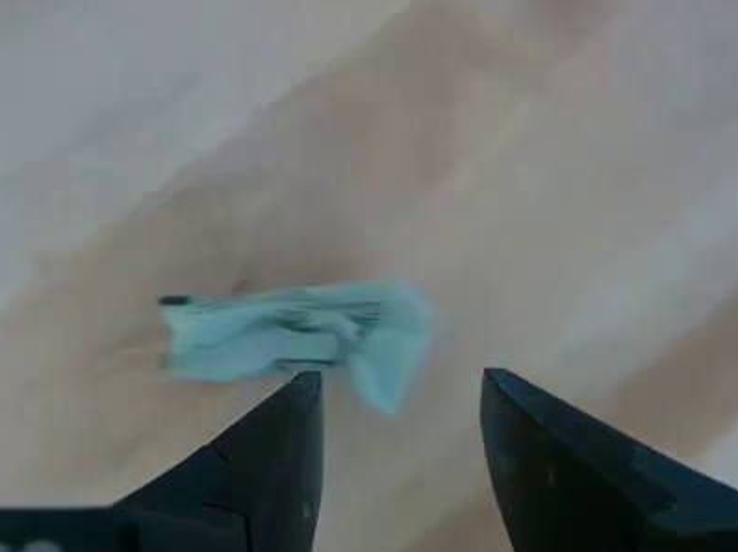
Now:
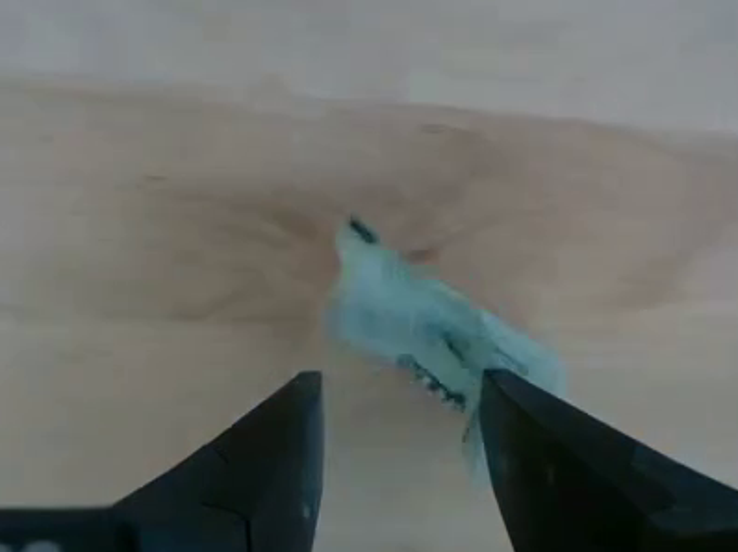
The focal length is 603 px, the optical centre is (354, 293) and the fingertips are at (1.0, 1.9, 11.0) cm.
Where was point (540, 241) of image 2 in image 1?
[329, 202]
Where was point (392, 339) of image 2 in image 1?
[247, 354]
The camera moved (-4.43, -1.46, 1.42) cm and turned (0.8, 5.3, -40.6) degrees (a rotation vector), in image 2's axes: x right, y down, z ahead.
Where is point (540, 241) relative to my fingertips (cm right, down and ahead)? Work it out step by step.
In image 1: (329, 202)
Lens distortion: small
Without the rotation = (329, 202) rotated by (-0.8, -5.3, 40.6) degrees = (340, 196)
Disparity in x = 340 - 540 = -200 px
Pixels from centre = 340 - 354 = -14 px
Depth = (focal length * move right - pixels from centre * move ahead) / disparity = (603 * (-4.43) - (-14) * 1.42) / (-200) = (-2671.29 - (-19.88)) / (-200) = -2651.41 / (-200) = 13.3 cm
Right of the camera = (x - centre x) * depth / focal length = (540 - 354) * 13.3 / 603 = 4.1 cm
Down from the camera = (y - centre y) * depth / focal length = (241 - 293) * 13.3 / 603 = -1.1 cm
Offset = (right, down, depth) - fingertips = (4.1, -1.1, 13.3) - (1.0, 1.9, 11.0) = (3.1, -3.0, 2.3) cm
Would the fingertips close on that exact spot? no
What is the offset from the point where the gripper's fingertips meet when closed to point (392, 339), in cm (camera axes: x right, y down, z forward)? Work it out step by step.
In image 1: (247, 354)
Lens distortion: small
Without the rotation = (247, 354) rotated by (-0.8, -5.3, 40.6) degrees = (175, 258)
Disparity in x = 175 - 392 = -217 px
Pixels from centre = 175 - 354 = -179 px
Depth = (focal length * move right - pixels from centre * move ahead) / disparity = (603 * (-4.43) - (-179) * 1.42) / (-217) = (-2671.29 - (-254.18)) / (-217) = -2417.11 / (-217) = 11.1 cm
Right of the camera = (x - centre x) * depth / focal length = (392 - 354) * 11.1 / 603 = 0.7 cm
Down from the camera = (y - centre y) * depth / focal length = (339 - 293) * 11.1 / 603 = 0.8 cm
Offset = (right, down, depth) - fingertips = (0.7, 0.8, 11.1) - (1.0, 1.9, 11.0) = (-0.3, -1.1, 0.1) cm
Would the fingertips close on that exact spot? maybe
